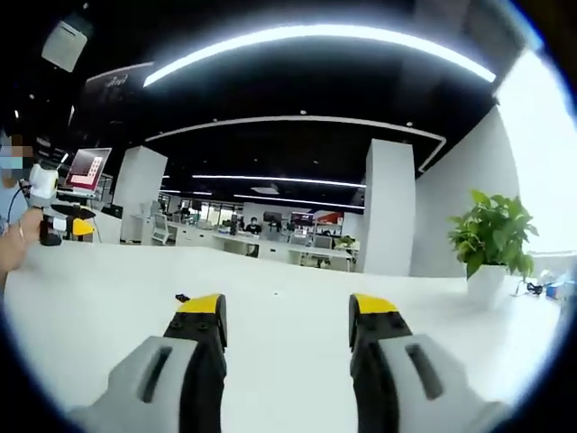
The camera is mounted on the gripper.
Question: When you look at this photo, can you tell me which of the two, point (209, 335) or point (290, 252), is positioned farther away from the camera that took it?
Answer: point (290, 252)

Question: how far between point (209, 335) and point (367, 136)
[meters]
Answer: 3.14

Question: I want to know how far point (413, 290) is from the camera. [meters]
Answer: 0.57

Question: Is it the case that point (419, 267) is closer to the camera than point (194, 185)? (yes/no)
Answer: yes

Question: What depth does the camera see point (293, 296) at? [meters]
Answer: 0.49

Question: Under 2 m from the camera, point (367, 136)? (yes/no)
Answer: no

